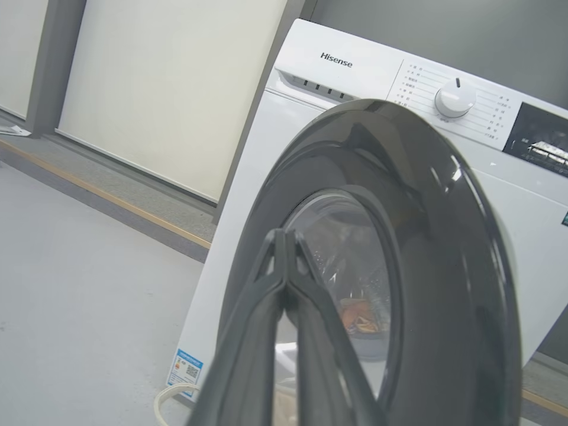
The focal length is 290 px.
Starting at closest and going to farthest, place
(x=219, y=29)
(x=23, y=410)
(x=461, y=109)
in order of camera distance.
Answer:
(x=461, y=109) → (x=23, y=410) → (x=219, y=29)

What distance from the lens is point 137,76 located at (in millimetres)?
1578

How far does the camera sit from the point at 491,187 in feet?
1.409

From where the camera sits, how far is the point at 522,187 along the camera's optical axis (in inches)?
16.55

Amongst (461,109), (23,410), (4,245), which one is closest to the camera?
(461,109)

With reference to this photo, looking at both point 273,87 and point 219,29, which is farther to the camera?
point 219,29

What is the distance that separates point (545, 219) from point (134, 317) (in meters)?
1.022

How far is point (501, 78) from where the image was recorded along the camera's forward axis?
3.538 feet

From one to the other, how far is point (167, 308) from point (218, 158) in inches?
32.73

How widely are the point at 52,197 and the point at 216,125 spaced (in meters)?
0.863

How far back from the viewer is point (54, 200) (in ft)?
4.488

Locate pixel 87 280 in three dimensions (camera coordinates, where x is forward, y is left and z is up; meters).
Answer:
(0.967, 0.649, -0.223)

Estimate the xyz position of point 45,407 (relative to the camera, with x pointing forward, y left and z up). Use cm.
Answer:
(56.6, 47.3, -38.6)

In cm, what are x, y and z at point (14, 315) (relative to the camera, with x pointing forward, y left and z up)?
(73.3, 68.8, -26.3)

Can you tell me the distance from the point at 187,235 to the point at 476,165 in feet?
3.934

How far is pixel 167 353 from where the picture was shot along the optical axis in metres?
0.801

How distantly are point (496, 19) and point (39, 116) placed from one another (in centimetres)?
237.5

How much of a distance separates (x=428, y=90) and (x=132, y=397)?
0.856 meters

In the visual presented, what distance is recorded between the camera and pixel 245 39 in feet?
4.539

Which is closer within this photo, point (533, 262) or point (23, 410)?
point (533, 262)

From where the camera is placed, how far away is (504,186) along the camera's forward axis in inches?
16.75

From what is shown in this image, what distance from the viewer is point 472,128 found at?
0.428 metres
